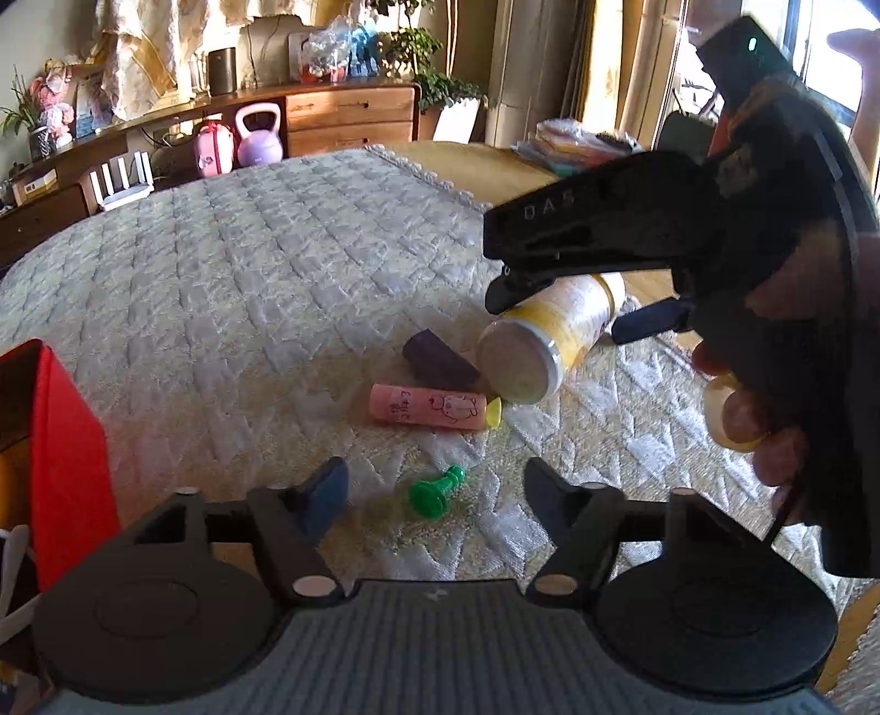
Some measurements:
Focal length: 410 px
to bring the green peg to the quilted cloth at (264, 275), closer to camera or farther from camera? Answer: Farther
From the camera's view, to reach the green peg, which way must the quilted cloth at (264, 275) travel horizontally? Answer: Right
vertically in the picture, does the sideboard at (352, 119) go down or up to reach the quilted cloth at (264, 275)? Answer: Down
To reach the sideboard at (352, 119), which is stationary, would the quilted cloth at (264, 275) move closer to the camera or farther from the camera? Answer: Farther
